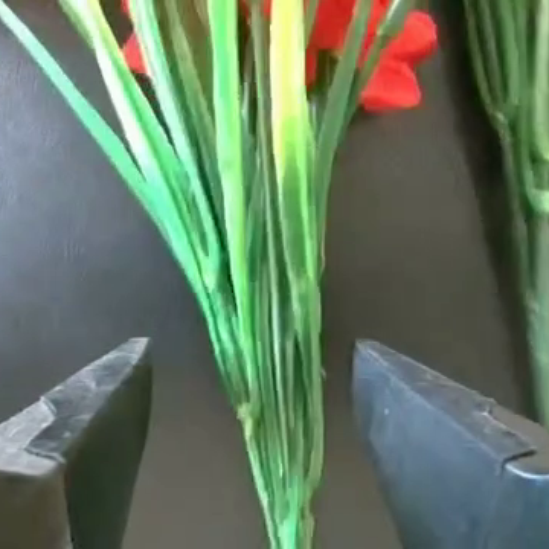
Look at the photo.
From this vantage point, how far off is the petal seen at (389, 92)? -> 4.0 inches.
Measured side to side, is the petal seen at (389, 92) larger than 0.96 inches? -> No.
